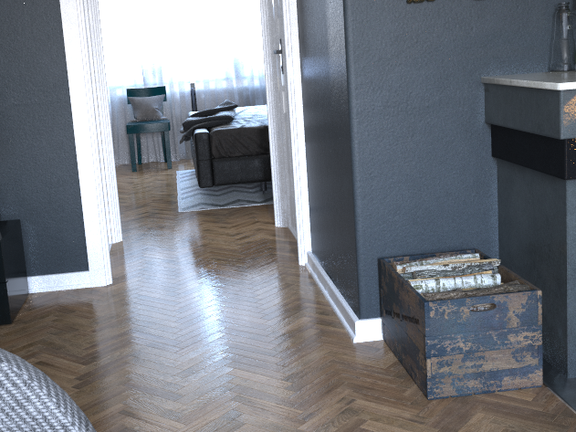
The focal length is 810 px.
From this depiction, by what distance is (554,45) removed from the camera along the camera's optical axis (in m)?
2.98

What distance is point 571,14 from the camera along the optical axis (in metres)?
2.93

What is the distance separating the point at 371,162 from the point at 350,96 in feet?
0.85

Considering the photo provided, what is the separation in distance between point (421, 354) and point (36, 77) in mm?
2352

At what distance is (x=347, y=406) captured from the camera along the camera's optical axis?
2592 mm

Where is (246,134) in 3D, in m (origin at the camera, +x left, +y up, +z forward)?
(0.31, 0.60, 5.93)

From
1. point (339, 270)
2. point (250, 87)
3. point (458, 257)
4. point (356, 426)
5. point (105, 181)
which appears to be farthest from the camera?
point (250, 87)

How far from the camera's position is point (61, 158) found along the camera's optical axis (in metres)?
3.97

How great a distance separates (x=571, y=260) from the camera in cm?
261

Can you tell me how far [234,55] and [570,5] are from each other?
18.7 feet

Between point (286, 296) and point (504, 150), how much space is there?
4.17 ft

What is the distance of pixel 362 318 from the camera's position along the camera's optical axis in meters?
3.14

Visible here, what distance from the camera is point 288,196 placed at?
5.05 m

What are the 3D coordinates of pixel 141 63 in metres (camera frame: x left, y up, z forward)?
(1.53, 1.58, 8.31)

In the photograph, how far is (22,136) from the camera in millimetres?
3923

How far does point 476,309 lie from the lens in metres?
2.62

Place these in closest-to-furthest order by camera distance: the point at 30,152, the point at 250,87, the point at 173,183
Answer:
the point at 30,152, the point at 173,183, the point at 250,87

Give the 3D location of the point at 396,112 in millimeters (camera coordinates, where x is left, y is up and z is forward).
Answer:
(-403, 383, 3002)

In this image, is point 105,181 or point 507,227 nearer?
point 507,227

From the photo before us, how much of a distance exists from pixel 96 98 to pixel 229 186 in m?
2.12

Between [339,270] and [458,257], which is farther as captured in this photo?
[339,270]

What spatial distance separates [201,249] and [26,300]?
111 cm

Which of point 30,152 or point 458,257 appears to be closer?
point 458,257
